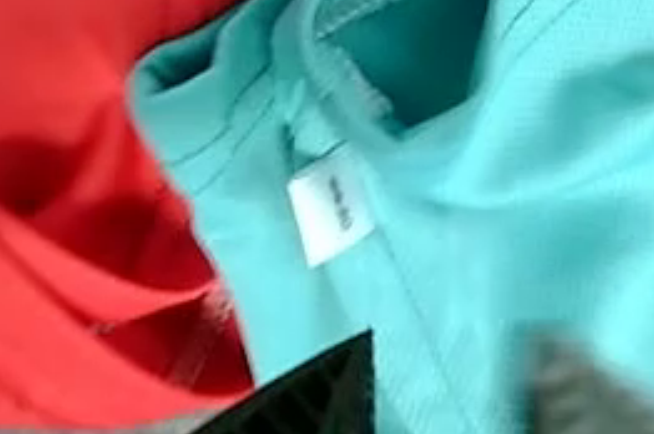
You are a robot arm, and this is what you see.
Q: What does the small white tag at pixel (325, 188) measure across, in m?
A: 0.012 meters
Q: Work out how far the teal shirt at pixel (630, 73) is from the small white tag at pixel (325, 188).
[A] 0.087 meters [B] 0.059 meters
A: [B] 0.059 meters
